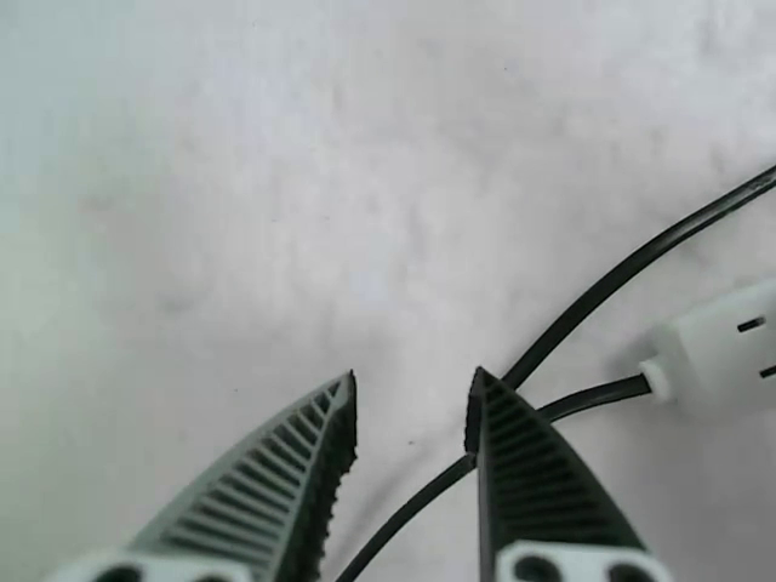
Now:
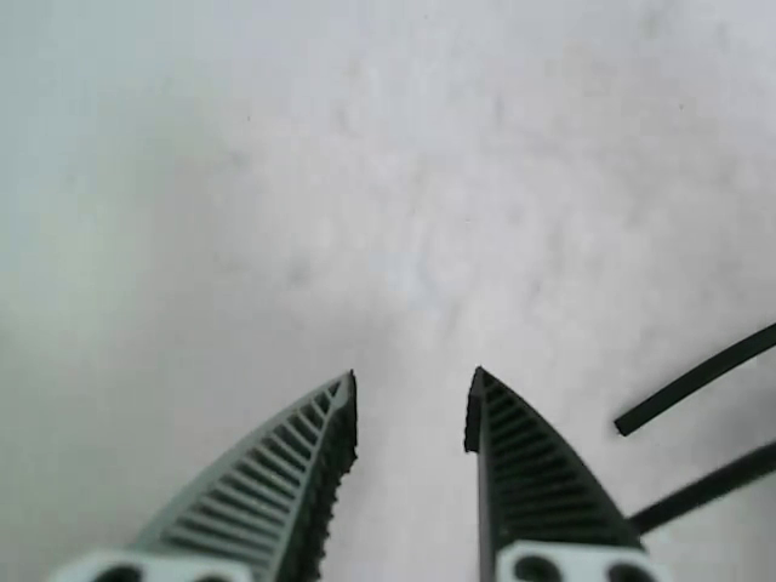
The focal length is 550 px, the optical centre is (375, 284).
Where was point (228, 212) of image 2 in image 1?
[96, 254]
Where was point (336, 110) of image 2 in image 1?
[181, 132]
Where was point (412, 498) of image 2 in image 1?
hidden
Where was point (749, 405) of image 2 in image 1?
[625, 342]
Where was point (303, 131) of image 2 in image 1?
[153, 158]
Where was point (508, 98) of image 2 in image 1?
[343, 88]
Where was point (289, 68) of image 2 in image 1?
[127, 98]
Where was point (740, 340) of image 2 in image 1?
[604, 280]
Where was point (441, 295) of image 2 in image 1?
[316, 294]
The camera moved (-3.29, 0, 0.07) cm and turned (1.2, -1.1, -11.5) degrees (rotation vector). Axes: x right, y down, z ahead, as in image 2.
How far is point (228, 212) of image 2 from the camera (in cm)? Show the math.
Match in image 1: (96, 254)
Lens distortion: small
Corrected for the turn = (96, 254) rotated by (-1.2, 1.1, 11.5) degrees = (120, 212)
Disparity in x = 120 - 228 = -108 px
Pixels from centre = 120 - 375 = -255 px
Depth = (focal length · move right - pixels from centre · move ahead) / disparity = (550 · (-3.29) - (-255) · 0.07) / (-108) = (-1809.5 - (-17.85)) / (-108) = -1791.65 / (-108) = 16.6 cm
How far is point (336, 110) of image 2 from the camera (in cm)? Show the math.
Match in image 1: (181, 132)
Lens distortion: small
Corrected for the turn = (181, 132) rotated by (-1.2, 1.1, 11.5) degrees = (226, 111)
Disparity in x = 226 - 336 = -110 px
Pixels from centre = 226 - 375 = -149 px
Depth = (focal length · move right - pixels from centre · move ahead) / disparity = (550 · (-3.29) - (-149) · 0.07) / (-110) = (-1809.5 - (-10.43)) / (-110) = -1799.07 / (-110) = 16.4 cm
